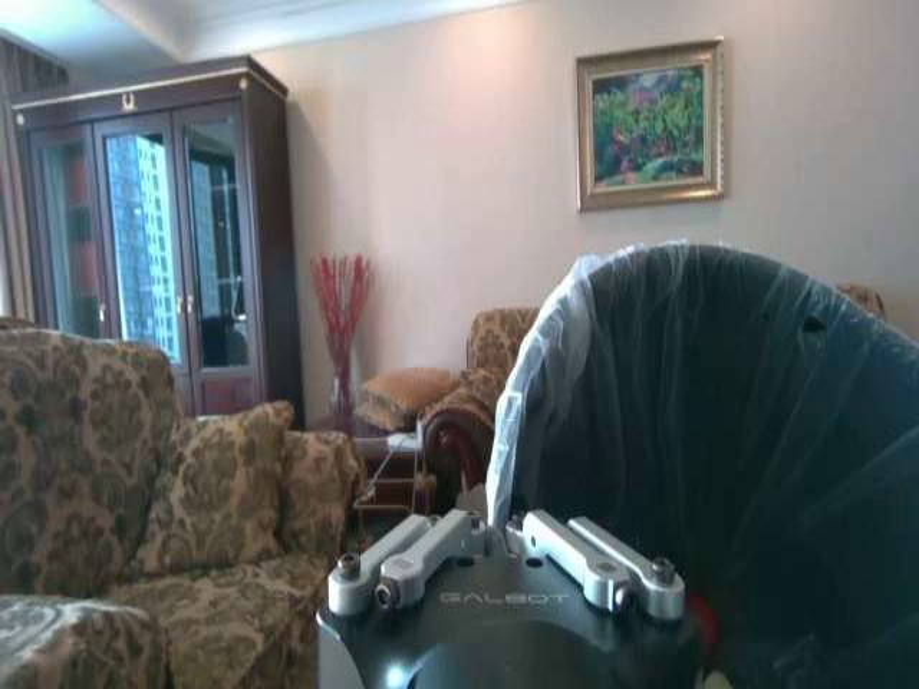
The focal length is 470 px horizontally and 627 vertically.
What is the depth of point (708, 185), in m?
2.549
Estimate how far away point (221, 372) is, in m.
2.666
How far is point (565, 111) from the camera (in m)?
2.661
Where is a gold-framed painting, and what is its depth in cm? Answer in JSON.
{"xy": [649, 101], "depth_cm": 256.9}
